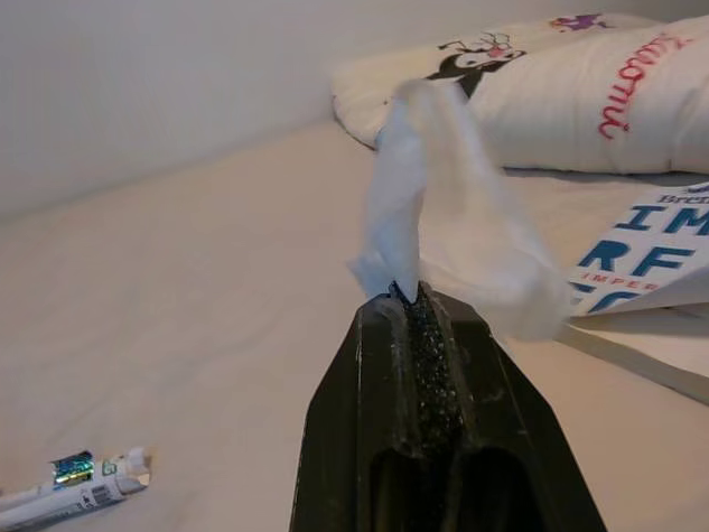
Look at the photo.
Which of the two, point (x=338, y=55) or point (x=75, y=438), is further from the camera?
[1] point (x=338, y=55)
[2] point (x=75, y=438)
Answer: 1
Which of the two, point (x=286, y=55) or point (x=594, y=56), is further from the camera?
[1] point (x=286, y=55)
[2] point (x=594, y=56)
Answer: 1
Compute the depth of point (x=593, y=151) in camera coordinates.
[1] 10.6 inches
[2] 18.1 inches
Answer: 2
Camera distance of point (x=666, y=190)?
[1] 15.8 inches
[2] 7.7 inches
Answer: 1
